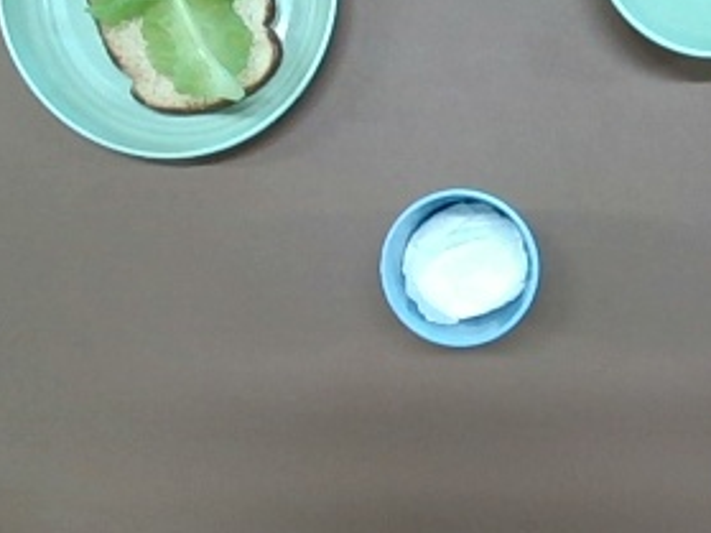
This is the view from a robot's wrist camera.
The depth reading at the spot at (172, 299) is 24.7 inches.
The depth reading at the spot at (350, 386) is 24.0 inches.
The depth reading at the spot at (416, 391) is 23.8 inches.
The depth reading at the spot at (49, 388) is 25.4 inches.
